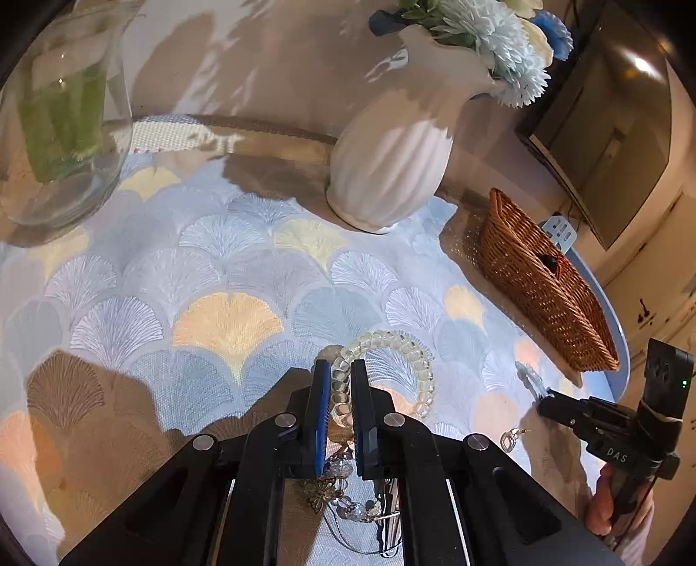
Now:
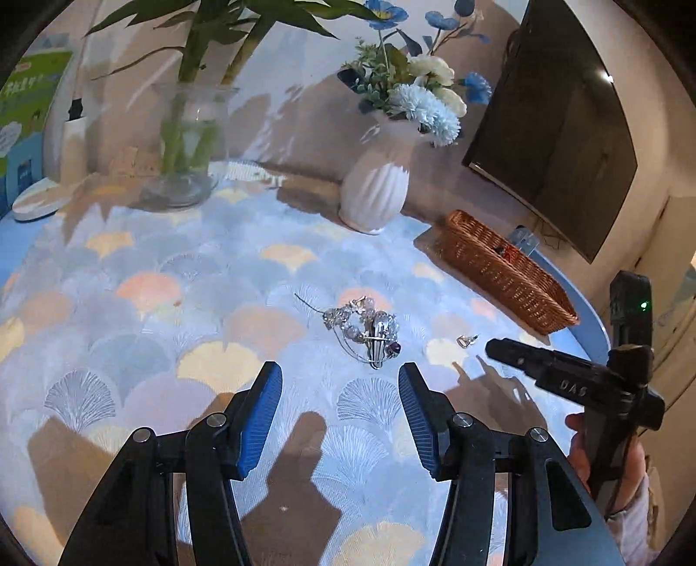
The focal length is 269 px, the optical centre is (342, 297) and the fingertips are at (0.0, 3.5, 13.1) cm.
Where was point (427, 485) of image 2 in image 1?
out of view
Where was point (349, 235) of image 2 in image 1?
[343, 243]
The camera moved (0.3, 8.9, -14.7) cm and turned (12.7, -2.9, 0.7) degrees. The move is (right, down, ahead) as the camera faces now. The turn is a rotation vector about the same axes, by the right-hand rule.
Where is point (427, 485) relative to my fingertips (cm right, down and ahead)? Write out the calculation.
In image 1: out of view, so can't triangulate
Depth by eye ≈ 13.6 cm
Right of the camera ≈ 5.5 cm
Down from the camera ≈ 12.1 cm
From the fingertips = (right, down, depth) - fingertips = (5.5, 12.1, 13.6) - (0.0, 3.5, 13.1) = (5.5, 8.6, 0.5) cm
Would closing now pinch that exact spot? no
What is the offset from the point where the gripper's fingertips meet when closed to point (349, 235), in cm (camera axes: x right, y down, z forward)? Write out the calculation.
In image 1: (343, 243)
Lens distortion: small
Corrected for the turn = (343, 243) rotated by (-12.7, 2.9, -0.7) degrees = (356, 303)
Shift in y = 303 - 235 = 68 px
Pixels from centre = 303 - 297 = 6 px
Depth = (focal length * move down - pixels from centre * move ahead) / shift = (269 * 8.9 - 6 * (-14.7)) / 68 = (2394.1 - (-88.2)) / 68 = 2482.3 / 68 = 36.5 cm
Right of the camera ≈ 0.9 cm
Down from the camera ≈ -8.6 cm
From the fingertips = (right, down, depth) - fingertips = (0.9, -8.6, 36.5) - (0.0, 3.5, 13.1) = (0.9, -12.1, 23.4) cm
Would closing now pinch that exact spot? no
